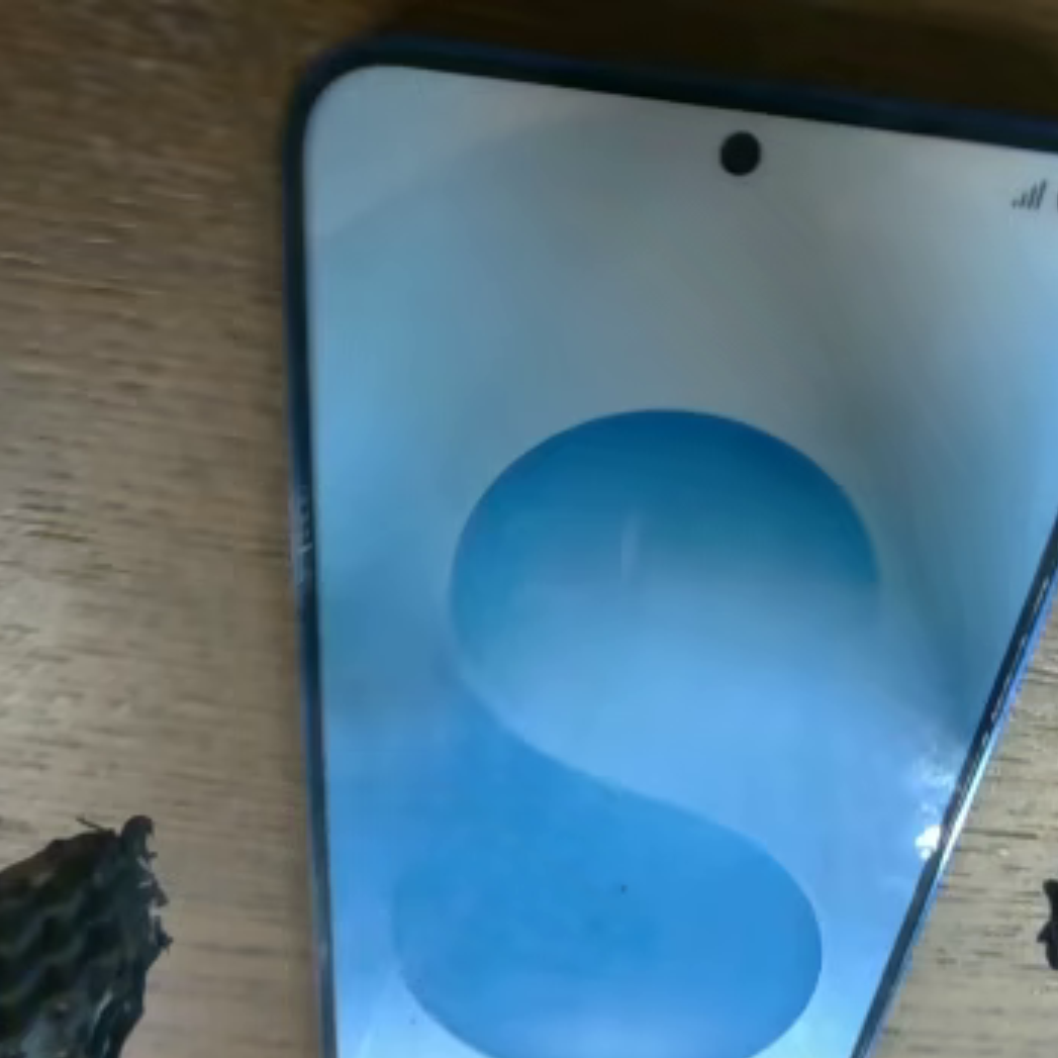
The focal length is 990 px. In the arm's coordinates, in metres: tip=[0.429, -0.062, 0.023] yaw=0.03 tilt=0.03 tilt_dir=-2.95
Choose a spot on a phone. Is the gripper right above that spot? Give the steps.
Phone: pixel (726, 322)
Where the gripper would land: (619, 769)
Offset right in the picture ≈ 0.010 m
Offset up in the picture ≈ 0.052 m
Picture right, in the arm's axes = (cos(yaw), sin(yaw)) = (cos(0.03), sin(0.03)) = (1.000, 0.030)
Picture up, in the arm's axes = (-sin(yaw), cos(yaw)) = (-0.030, 1.000)
Move = offset right · picture right + offset up · picture up = 0.010 · (1.000, 0.030) + 0.052 · (-0.030, 1.000) = (0.008, 0.052) m
Target = tip + move = (0.429, -0.062) + (0.008, 0.052) = (0.437, -0.010) m
Length of the move = √(0.008² + 0.052²) = 0.053 m
Lined up (within 0.02 m)? 0.053 ≥ 0.02, so no
